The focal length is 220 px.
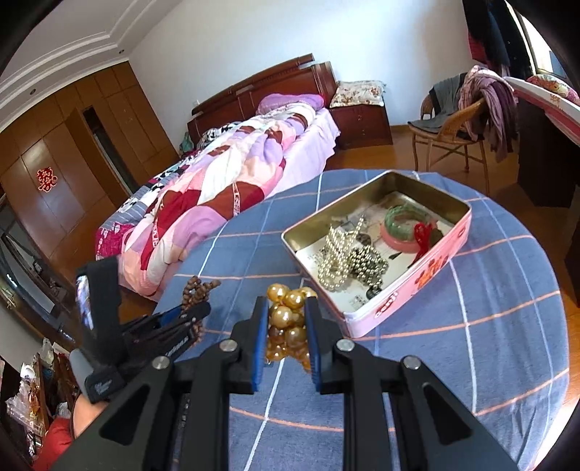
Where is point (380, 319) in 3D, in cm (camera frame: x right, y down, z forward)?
(9.2, 6.8, 18.9)

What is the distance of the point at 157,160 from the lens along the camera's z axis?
2.901 metres

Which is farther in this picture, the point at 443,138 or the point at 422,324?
the point at 443,138

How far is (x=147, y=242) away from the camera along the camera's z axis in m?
0.835

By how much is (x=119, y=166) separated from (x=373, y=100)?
3.167 metres

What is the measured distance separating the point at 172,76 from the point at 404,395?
3.661m

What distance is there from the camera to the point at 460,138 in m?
0.740

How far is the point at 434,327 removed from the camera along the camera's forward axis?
0.163 meters

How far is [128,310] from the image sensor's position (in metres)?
1.405

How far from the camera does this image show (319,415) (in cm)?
14.9

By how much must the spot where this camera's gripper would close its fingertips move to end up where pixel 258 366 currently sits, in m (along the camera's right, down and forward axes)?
(-0.010, 0.004, -0.061)

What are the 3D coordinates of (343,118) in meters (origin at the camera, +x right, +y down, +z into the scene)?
(0.567, -1.216, 1.787)

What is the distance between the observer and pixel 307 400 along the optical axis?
0.537 feet

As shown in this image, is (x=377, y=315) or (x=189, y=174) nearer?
(x=377, y=315)

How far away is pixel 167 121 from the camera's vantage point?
9.198 ft

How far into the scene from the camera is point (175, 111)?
2632 millimetres

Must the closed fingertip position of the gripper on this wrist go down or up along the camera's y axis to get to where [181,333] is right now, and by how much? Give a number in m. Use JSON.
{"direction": "down", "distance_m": 0.038}

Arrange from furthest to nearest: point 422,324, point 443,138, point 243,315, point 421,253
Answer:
point 443,138 → point 243,315 → point 421,253 → point 422,324

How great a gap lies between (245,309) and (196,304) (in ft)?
0.209

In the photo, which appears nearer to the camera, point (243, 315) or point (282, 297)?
point (282, 297)

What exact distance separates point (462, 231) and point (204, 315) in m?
0.310

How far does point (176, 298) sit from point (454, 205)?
42.5 centimetres

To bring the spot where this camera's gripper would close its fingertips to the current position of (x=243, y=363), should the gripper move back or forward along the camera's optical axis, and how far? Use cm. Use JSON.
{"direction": "back", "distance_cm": 6.0}

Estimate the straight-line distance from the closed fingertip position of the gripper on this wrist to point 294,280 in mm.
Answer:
152

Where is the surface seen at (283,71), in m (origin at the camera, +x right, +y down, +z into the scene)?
(0.001, -1.850, 1.806)

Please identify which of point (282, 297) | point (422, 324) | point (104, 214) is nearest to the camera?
point (282, 297)

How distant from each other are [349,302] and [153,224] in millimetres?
938
